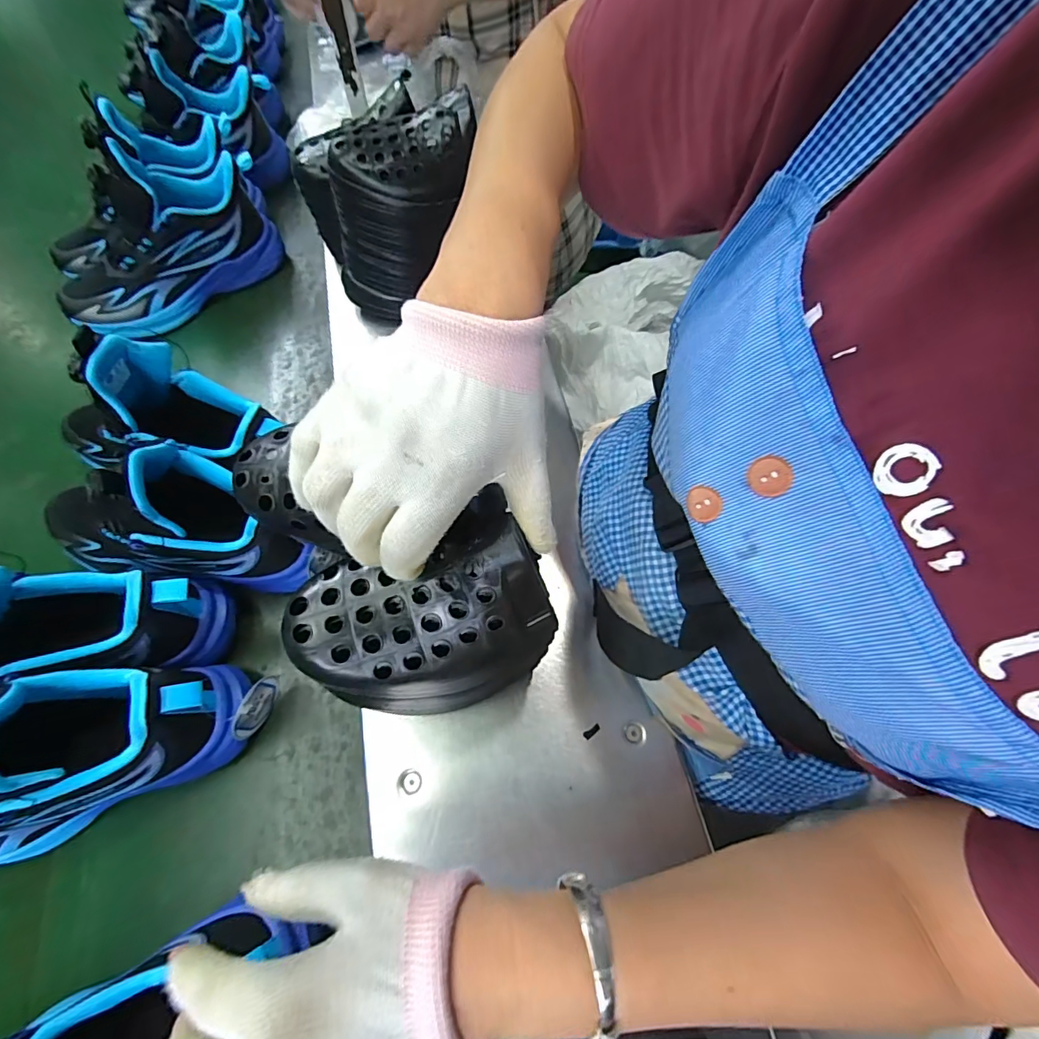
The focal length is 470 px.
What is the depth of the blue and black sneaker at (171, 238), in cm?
55.4
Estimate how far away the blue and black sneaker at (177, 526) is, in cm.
38.3
